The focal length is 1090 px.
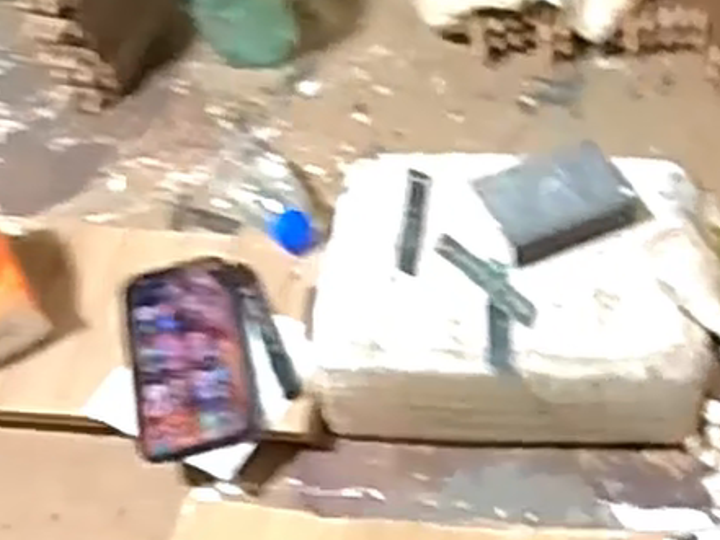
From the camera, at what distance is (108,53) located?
105.4 centimetres

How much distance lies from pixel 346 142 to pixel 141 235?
0.660 ft

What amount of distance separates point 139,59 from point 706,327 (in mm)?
620

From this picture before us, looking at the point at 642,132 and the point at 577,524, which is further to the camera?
the point at 642,132

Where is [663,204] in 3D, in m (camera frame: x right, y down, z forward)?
(0.220, -0.048, 0.774)

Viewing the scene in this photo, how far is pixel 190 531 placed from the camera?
77.3 centimetres

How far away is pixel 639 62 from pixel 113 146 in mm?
494

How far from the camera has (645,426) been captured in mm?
712

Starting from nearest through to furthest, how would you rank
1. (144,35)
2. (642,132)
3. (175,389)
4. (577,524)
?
(577,524)
(175,389)
(642,132)
(144,35)

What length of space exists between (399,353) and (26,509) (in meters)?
0.291

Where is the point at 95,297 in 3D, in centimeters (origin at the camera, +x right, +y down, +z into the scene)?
(-19.9, 2.2, 88.7)

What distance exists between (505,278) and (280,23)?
0.435 metres

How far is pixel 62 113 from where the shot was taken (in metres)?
1.066

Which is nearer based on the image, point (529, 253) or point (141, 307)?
point (529, 253)

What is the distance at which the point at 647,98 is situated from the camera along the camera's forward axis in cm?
98.3

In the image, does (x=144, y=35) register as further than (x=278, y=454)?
Yes

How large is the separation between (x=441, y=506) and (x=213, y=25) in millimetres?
514

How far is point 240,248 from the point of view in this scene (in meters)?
0.889

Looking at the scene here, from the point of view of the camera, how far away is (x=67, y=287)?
89.7cm

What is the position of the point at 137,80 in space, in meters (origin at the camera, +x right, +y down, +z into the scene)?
(-0.204, -0.178, 1.092)

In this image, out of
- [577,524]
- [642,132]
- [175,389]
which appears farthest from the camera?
[642,132]

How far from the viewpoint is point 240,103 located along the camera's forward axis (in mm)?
1057

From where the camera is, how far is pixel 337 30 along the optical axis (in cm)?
111.8
